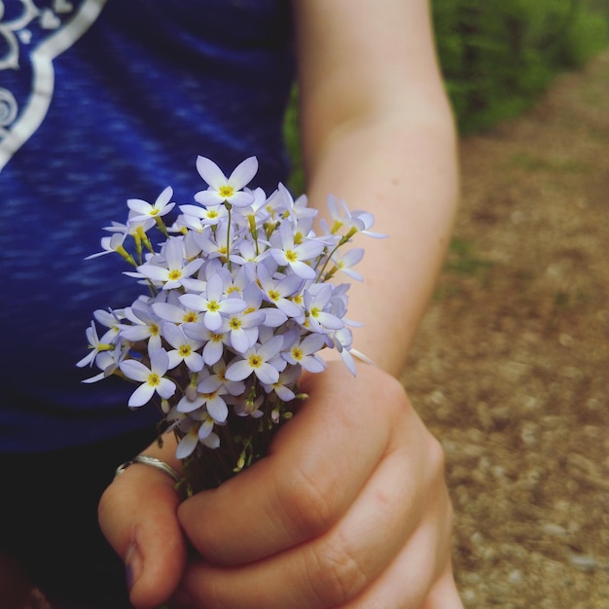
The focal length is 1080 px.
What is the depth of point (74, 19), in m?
0.35
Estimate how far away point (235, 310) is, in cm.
25.3
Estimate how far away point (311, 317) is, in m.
0.26
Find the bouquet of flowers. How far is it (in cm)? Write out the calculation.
Pixel: (226, 314)
Edge pixels: (185, 489), (278, 186)
Span in the image = sqrt((278 - 185)^2 + (489 - 186)^2) = 317 px
Real span ≈ 7.9 cm
Distance from the camera = focal length * real span / span in the image = 1080 * 7.9 / 317 = 26.9 cm
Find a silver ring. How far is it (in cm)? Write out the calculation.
Pixel: (152, 463)
Edge pixels: (119, 465), (181, 477)
Span in the image = sqrt((181 - 119)^2 + (477 - 465)^2) = 63 px
Real span ≈ 1.9 cm
Distance from the camera = focal length * real span / span in the image = 1080 * 1.9 / 63 = 32.6 cm
